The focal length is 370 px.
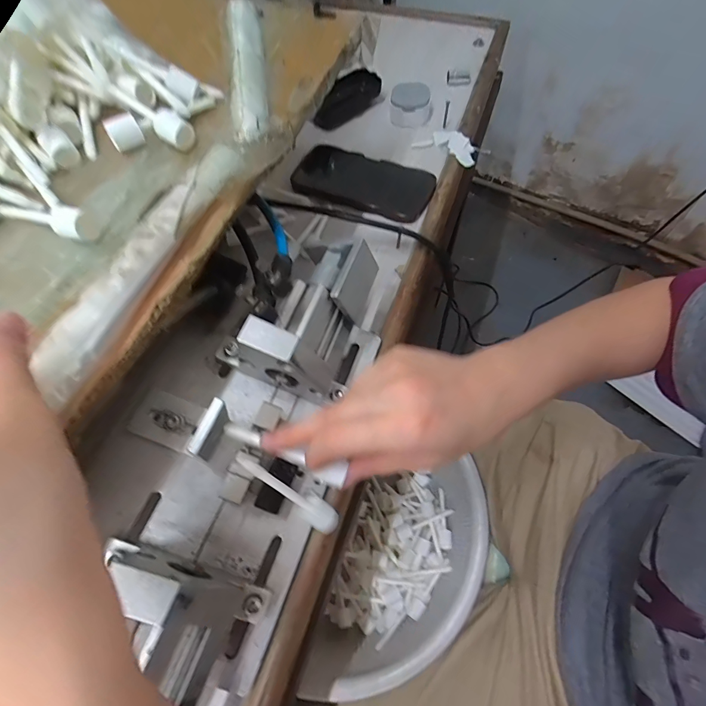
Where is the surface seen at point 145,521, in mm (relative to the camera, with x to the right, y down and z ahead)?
(-142, 117, 256)

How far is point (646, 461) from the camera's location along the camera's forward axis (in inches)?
14.77

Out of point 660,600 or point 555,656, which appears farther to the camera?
point 555,656

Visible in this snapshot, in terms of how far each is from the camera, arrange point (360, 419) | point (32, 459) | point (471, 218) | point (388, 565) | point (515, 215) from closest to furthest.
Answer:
point (32, 459) < point (360, 419) < point (388, 565) < point (471, 218) < point (515, 215)

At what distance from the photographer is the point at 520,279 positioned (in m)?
1.257

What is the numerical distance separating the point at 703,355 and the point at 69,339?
0.373 metres

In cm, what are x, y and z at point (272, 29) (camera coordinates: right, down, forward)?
(-6.8, -27.7, 33.9)

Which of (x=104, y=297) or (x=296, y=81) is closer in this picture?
(x=104, y=297)

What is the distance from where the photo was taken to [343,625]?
46.2 centimetres

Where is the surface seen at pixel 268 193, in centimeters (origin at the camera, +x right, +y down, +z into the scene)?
(-10.2, -19.4, 47.2)

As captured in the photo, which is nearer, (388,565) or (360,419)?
(360,419)

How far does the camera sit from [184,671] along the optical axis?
0.649 ft

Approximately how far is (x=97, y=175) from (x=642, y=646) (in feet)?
1.568

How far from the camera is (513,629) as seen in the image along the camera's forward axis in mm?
357

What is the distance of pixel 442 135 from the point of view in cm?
50.2

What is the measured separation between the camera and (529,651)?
33.7cm

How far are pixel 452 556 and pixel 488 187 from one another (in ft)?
4.529

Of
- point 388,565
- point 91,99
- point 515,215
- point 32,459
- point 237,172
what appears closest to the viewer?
point 32,459

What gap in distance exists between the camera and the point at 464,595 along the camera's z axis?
0.397 metres

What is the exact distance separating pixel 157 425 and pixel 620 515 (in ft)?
1.315

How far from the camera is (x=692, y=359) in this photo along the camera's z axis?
0.782 ft

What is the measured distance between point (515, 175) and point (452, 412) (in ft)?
4.934

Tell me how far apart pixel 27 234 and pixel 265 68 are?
0.216 meters
